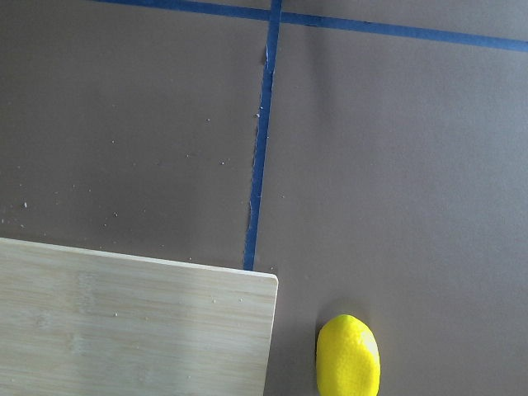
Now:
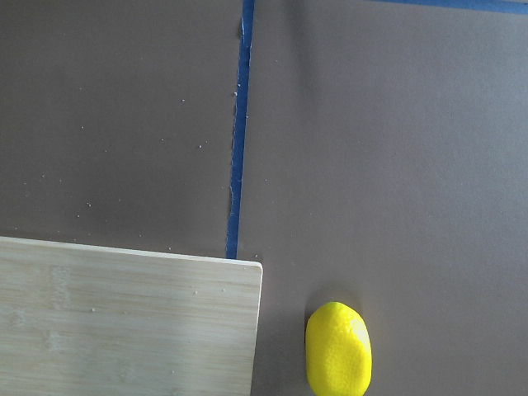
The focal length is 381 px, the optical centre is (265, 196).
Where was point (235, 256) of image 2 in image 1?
[252, 267]
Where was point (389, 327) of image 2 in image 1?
[396, 340]
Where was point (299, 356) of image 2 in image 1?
[309, 366]
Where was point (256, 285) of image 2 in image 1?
[272, 296]
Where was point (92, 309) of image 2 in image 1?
[115, 314]
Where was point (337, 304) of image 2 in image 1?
[347, 317]
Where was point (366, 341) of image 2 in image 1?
[375, 353]
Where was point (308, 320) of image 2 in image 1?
[320, 331]
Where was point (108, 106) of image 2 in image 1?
[138, 122]
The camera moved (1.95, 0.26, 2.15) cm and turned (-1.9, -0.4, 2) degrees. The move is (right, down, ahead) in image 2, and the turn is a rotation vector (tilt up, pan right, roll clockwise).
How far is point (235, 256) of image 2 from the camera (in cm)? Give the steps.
Same point in image 1: (252, 267)
Lens distortion: small
Corrected for the turn = (252, 267) rotated by (1.9, 0.4, -2) degrees = (257, 254)
Shift in x = 257 - 235 = 22 px
Pixels from centre = 257 - 265 = -8 px
Depth = (focal length * move right - pixels from centre * move ahead) / shift = (381 * 1.95 - (-8) * 2.15) / 22 = (742.95 - (-17.2)) / 22 = 760.15 / 22 = 34.6 cm
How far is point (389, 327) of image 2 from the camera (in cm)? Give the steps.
Same point in image 1: (396, 340)
Lens distortion: small
Corrected for the turn = (396, 340) rotated by (1.9, 0.4, -2) degrees = (402, 321)
Shift in x = 402 - 389 = 13 px
Pixels from centre = 402 - 265 = 137 px
Depth = (focal length * move right - pixels from centre * move ahead) / shift = (381 * 1.95 - 137 * 2.15) / 13 = (742.95 - 294.55) / 13 = 448.4 / 13 = 34.5 cm
